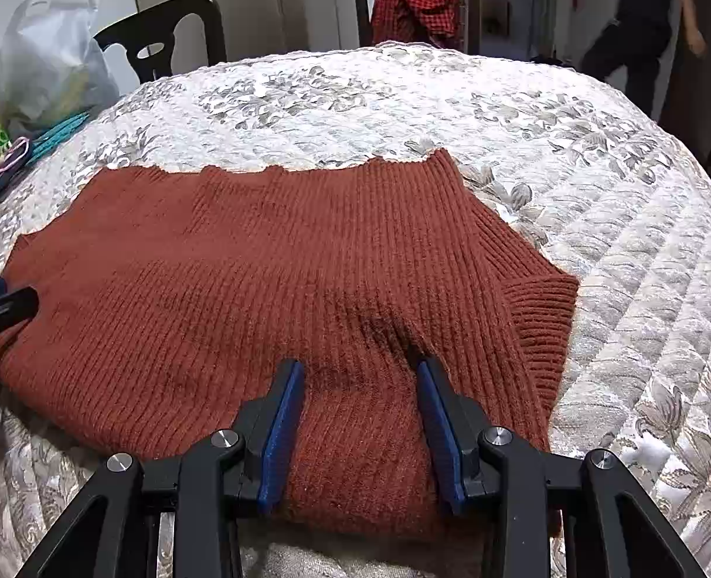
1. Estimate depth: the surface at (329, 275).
About 15.2 centimeters.
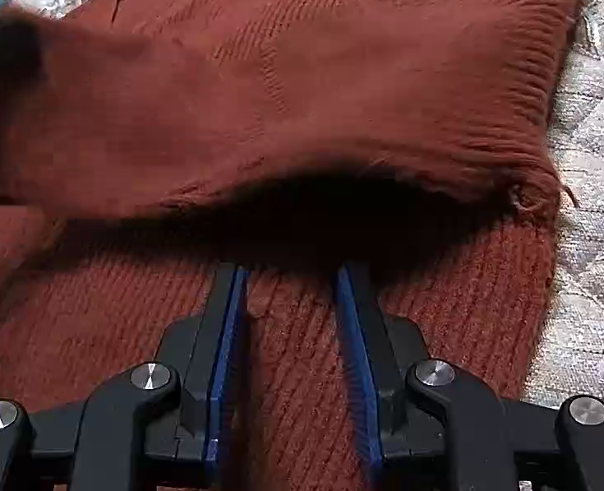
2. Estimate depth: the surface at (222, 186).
About 13.8 centimeters.
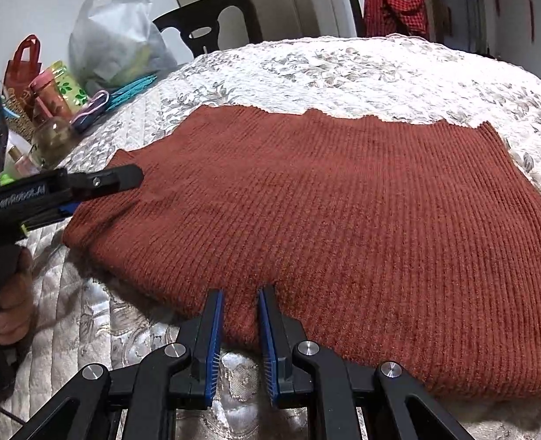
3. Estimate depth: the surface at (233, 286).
About 12.4 centimeters.
